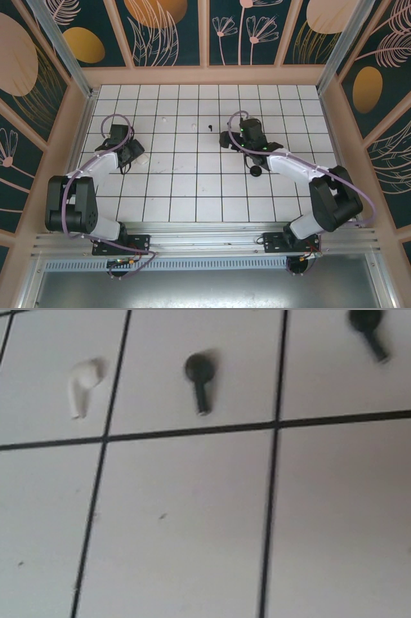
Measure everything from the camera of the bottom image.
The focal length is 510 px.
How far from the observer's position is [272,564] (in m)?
0.216

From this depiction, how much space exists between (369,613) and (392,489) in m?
0.051

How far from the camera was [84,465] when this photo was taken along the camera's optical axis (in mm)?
286

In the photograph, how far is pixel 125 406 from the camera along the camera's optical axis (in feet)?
0.939

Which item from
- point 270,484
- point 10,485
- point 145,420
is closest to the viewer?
point 270,484

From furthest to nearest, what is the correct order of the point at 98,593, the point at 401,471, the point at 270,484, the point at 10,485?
the point at 10,485, the point at 98,593, the point at 270,484, the point at 401,471

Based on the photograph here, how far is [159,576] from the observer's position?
24.1cm

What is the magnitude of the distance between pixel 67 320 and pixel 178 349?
3.63 inches

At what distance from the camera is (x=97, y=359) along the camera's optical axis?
309 millimetres

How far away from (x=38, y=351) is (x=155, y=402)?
106 millimetres

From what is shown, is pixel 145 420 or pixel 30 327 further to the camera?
pixel 30 327

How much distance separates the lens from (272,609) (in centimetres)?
20.9

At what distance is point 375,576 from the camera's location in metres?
0.194

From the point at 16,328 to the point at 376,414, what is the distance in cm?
25.3

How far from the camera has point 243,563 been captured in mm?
223

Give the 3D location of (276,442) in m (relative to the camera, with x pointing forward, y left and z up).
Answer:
(0.235, -0.033, 0.010)

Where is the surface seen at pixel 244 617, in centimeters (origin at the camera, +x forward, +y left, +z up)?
(21.4, -1.7, -6.5)

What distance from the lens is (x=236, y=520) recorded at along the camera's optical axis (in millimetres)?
231

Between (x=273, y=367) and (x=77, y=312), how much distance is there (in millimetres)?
148

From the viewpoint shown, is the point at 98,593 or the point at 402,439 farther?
the point at 98,593

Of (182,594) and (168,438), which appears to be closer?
(182,594)

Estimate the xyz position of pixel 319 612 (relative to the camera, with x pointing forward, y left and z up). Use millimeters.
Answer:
(200, -46, -60)

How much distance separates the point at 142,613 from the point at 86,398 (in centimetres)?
13.0
